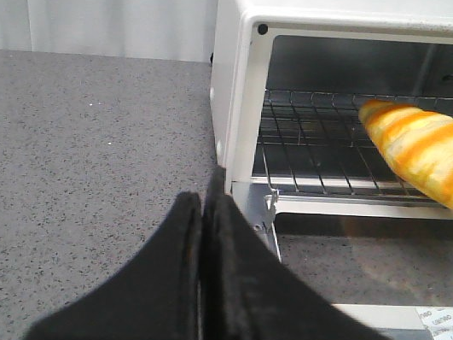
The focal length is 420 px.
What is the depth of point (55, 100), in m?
0.590
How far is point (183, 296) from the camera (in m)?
0.069
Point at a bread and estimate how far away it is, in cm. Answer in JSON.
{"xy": [431, 148], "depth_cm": 32.9}
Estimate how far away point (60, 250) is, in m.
0.362
